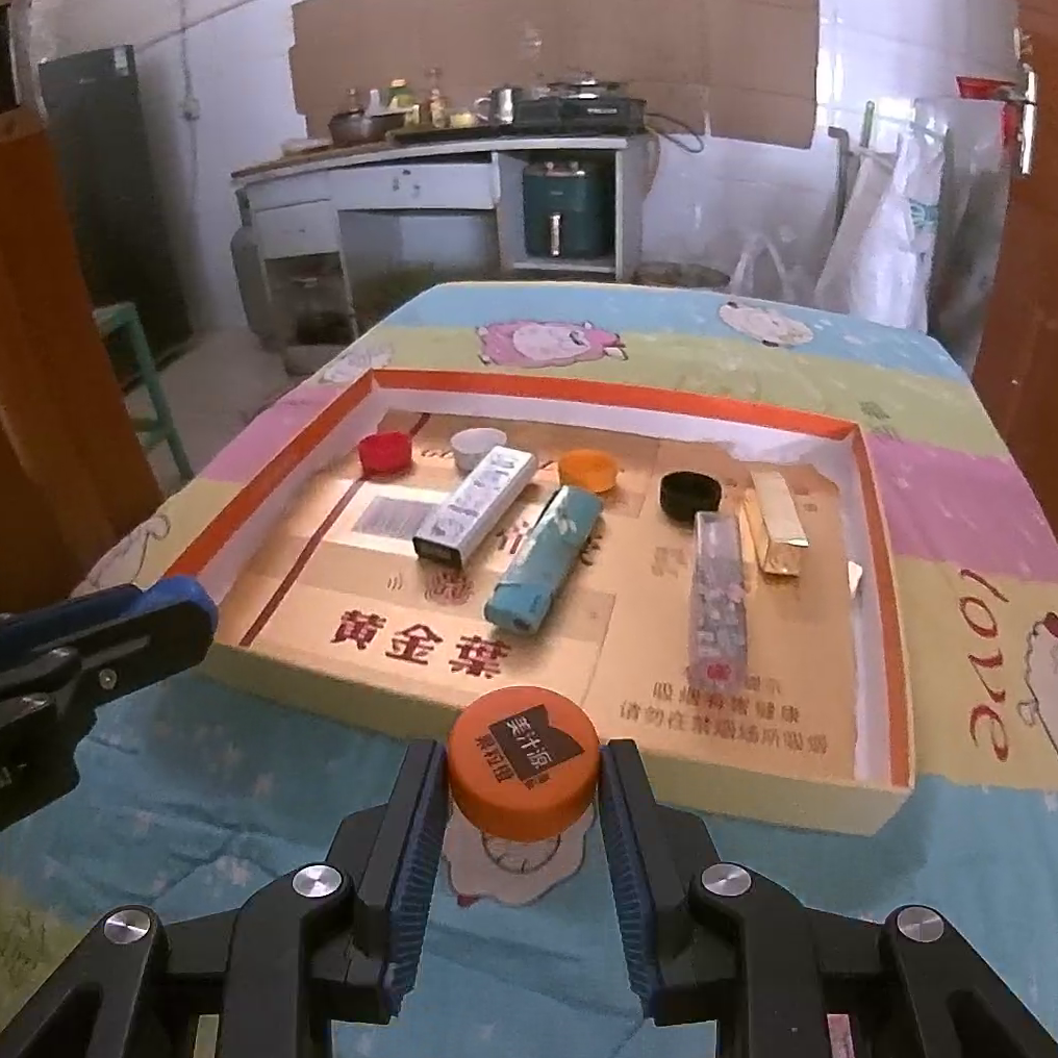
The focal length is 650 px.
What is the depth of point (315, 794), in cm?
21.1
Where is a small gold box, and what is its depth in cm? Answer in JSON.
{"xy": [767, 505], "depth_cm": 27.7}
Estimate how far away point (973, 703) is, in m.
0.22
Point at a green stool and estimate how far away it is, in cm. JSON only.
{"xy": [114, 318], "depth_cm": 121.7}
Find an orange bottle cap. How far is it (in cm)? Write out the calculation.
Position in the image: (519, 750)
Edges: (523, 685), (523, 840)
Size in pixels = 840 − 685 = 155 px
Physical size ≈ 3.1 cm
Distance from the camera = focal length × physical size / size in pixels = 650 × 3.1 / 155 = 13.0 cm
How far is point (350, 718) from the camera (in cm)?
22.6
